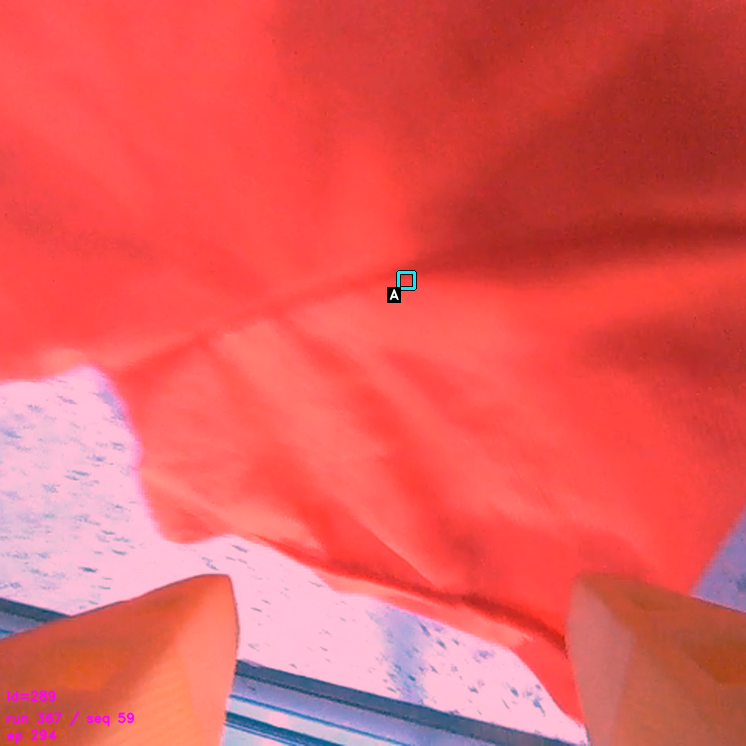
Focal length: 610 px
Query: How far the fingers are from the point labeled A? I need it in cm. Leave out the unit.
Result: 7.4
